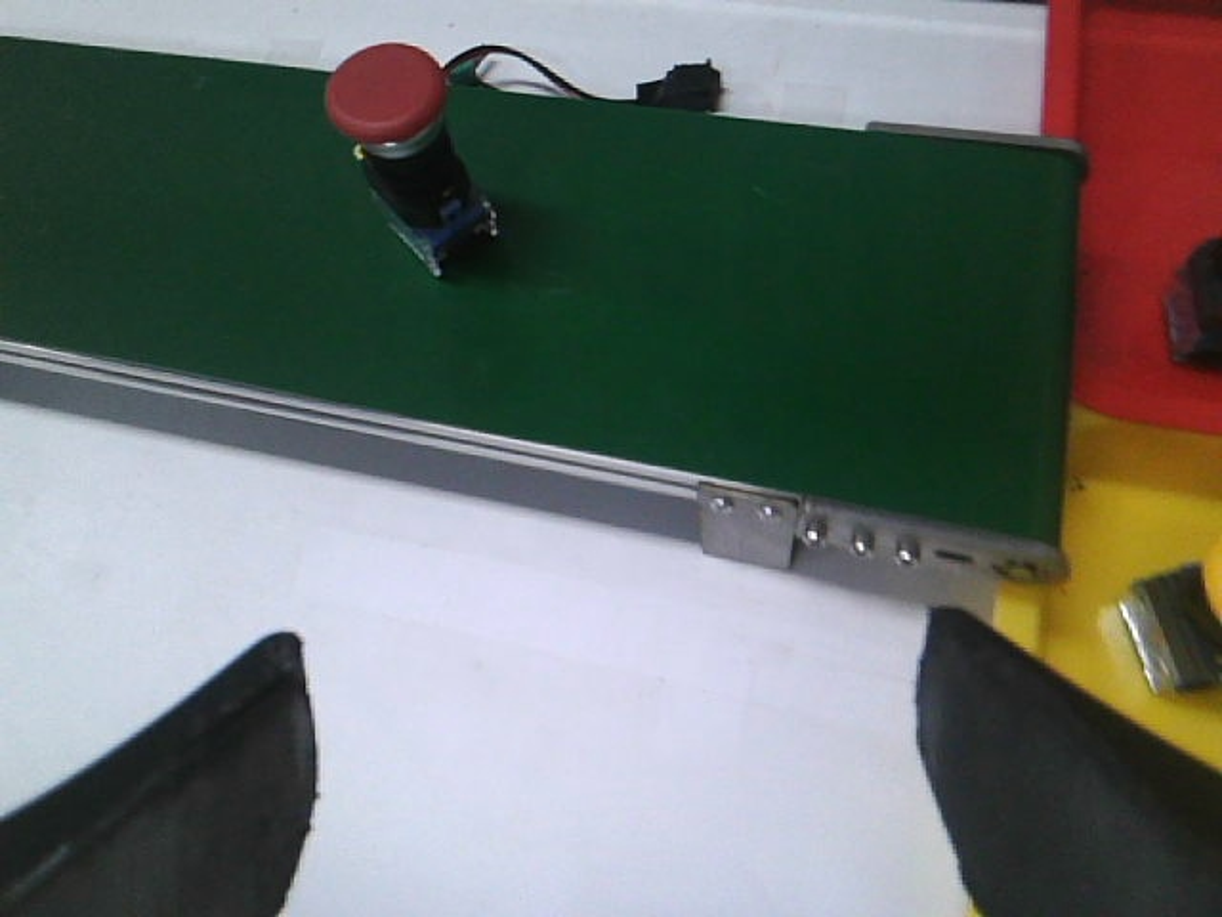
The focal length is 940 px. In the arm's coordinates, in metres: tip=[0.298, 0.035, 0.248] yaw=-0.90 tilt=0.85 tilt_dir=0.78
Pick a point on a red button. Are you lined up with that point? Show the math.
Red button: pixel (388, 90)
Spot straight below the gripper: (713, 844)
Error right in the image ≈ -0.074 m
Error up in the image ≈ 0.190 m
Image right, in the arm's axes = (cos(yaw), sin(yaw)) = (cos(-0.90), sin(-0.90)) = (0.622, -0.783)
Image up, in the arm's axes = (-sin(yaw), cos(yaw)) = (0.783, 0.622)
Move = error right * image right + error up * image up = -0.074 * (0.622, -0.783) + 0.190 * (0.783, 0.622) = (0.103, 0.176) m
Goal = tip + move = (0.298, 0.035) + (0.103, 0.176) = (0.401, 0.211) m
Length of the move = sqrt(0.103^2 + 0.176^2) = 0.204 m
Lined up (within 0.02 m)? 0.204 >= 0.02, so no
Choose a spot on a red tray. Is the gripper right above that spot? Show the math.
Red tray: pixel (1135, 67)
Spot straight below the gripper: (713, 844)
Error right in the image ≈ 0.215 m
Error up in the image ≈ 0.326 m
Image right, in the arm's axes = (cos(yaw), sin(yaw)) = (cos(-0.90), sin(-0.90)) = (0.622, -0.783)
Image up, in the arm's axes = (-sin(yaw), cos(yaw)) = (0.783, 0.622)
Move = error right * image right + error up * image up = 0.215 * (0.622, -0.783) + 0.326 * (0.783, 0.622) = (0.389, 0.034) m
Goal = tip + move = (0.298, 0.035) + (0.389, 0.034) = (0.687, 0.069) m
Length of the move = sqrt(0.389^2 + 0.034^2) = 0.390 m
Lined up (within 0.02 m)? 0.390 >= 0.02, so no
